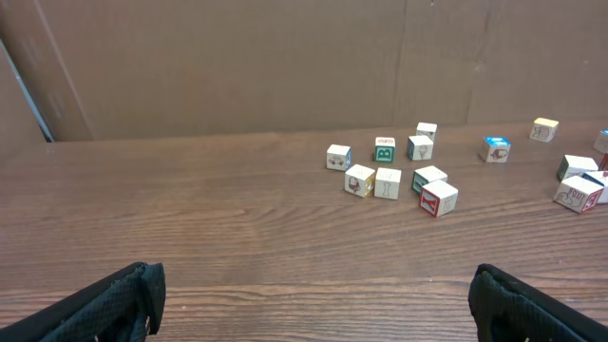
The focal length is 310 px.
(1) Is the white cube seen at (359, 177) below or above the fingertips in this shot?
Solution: above
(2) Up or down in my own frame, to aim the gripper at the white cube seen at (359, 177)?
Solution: down
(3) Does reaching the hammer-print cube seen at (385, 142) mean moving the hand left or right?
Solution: right
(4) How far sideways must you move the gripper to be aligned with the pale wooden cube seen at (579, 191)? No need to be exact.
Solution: 319 mm right
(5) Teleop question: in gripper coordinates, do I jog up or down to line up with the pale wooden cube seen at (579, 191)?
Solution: down
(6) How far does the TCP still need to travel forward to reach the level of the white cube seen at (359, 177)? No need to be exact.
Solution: roughly 288 mm
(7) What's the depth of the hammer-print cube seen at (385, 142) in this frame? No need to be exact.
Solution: roughly 480 mm
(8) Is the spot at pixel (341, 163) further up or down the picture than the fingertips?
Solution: up
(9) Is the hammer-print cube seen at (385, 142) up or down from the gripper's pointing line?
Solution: down
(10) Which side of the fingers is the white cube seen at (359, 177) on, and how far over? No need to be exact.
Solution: 71 mm right
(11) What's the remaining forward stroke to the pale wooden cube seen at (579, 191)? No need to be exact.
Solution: roughly 238 mm
